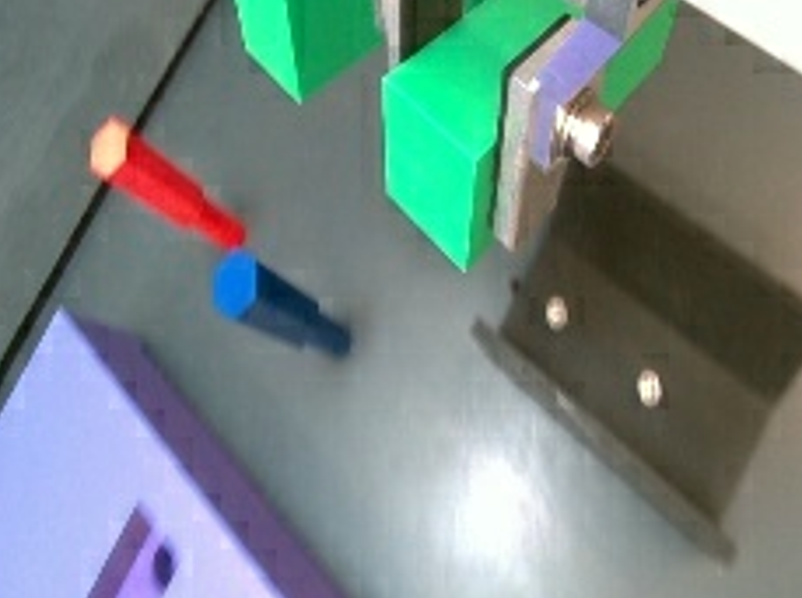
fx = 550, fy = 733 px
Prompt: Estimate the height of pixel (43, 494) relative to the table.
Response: 54 mm

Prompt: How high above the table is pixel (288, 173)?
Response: 0 mm

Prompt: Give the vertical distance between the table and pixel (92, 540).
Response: 54 mm

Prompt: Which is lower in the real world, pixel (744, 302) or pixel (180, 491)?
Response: pixel (744, 302)

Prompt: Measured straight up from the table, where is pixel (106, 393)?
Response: 54 mm

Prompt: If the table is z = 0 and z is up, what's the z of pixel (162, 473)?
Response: 54 mm

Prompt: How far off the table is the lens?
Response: 284 mm

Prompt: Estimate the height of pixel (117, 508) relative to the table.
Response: 54 mm

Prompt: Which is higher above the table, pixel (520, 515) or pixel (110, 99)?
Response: pixel (110, 99)

